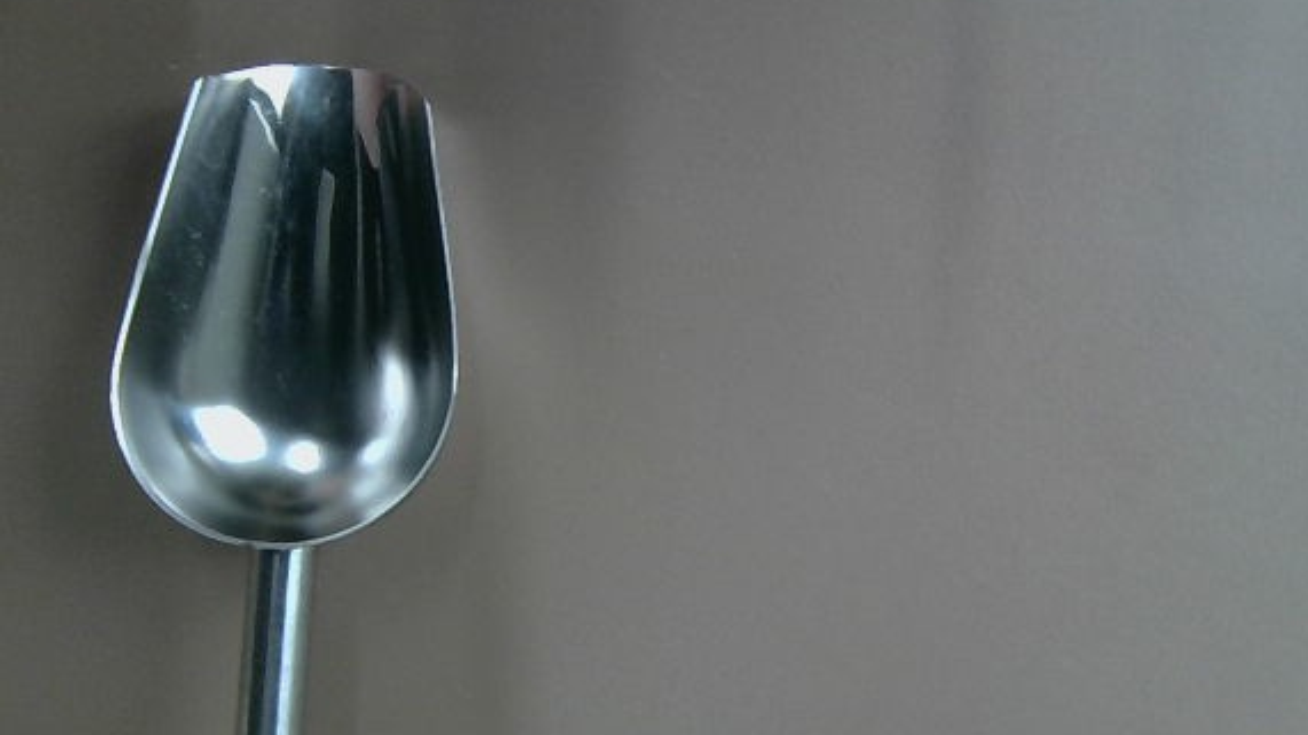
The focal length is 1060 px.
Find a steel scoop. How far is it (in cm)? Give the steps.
Location: (287, 351)
Edges: (112, 421), (403, 494)
Span in the image = √((403 - 112)² + (494 - 421)²) = 300 px
Physical span ≈ 8.3 cm
Distance from the camera = focal length × physical span / span in the image = 1060 × 8.3 / 300 = 29.3 cm
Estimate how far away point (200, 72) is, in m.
0.33
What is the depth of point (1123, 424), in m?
0.35
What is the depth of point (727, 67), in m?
0.33
